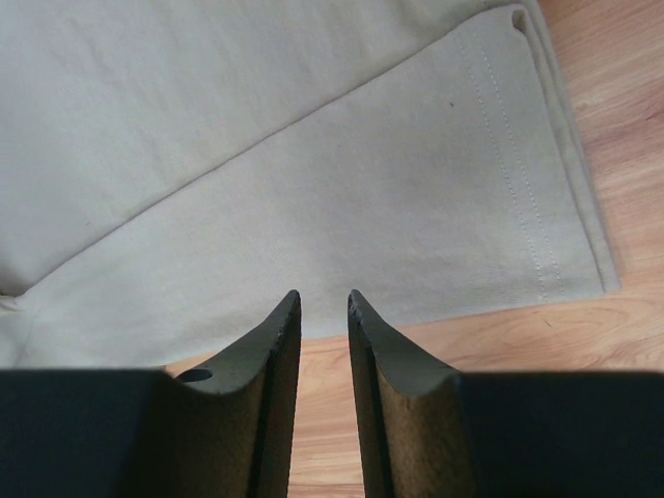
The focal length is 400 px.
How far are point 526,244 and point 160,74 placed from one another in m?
0.201

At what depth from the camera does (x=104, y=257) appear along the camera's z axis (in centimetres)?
29.2

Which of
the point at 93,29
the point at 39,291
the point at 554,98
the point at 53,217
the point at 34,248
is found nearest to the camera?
the point at 554,98

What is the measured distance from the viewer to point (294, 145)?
7.82 inches

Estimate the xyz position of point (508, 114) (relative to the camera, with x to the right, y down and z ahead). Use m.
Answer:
(0.071, -0.052, 0.157)

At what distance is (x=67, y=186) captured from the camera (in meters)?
0.274

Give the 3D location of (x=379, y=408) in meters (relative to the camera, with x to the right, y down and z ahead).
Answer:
(0.008, 0.025, 0.063)

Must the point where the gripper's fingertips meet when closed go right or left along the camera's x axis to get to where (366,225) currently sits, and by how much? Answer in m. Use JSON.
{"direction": "right", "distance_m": 0.021}

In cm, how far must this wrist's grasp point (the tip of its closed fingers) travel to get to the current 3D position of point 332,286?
7.9

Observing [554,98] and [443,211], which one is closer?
[554,98]

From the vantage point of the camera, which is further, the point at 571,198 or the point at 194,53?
the point at 194,53

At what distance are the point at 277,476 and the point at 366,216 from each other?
0.140 metres

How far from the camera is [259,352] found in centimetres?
9.0

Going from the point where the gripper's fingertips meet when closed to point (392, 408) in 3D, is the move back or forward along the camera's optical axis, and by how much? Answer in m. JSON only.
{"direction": "back", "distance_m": 0.098}

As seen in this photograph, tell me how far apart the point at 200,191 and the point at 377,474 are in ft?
0.637

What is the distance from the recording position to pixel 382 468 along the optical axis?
0.068m

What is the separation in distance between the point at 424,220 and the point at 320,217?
5.4 cm

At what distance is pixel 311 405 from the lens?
11.08 inches

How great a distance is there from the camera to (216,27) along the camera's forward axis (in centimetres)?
18.8

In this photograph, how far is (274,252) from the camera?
23.3 cm

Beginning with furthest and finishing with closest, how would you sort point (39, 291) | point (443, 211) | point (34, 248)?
point (39, 291)
point (34, 248)
point (443, 211)

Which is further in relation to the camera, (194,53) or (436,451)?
(194,53)

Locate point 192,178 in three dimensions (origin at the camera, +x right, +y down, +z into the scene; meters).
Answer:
(-0.078, -0.040, 0.233)

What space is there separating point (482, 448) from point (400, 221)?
6.63 inches

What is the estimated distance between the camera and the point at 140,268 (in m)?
0.283

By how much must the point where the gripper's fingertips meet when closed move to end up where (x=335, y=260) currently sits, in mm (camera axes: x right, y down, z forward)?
(6, -13, 71)

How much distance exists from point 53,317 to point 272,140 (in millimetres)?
290
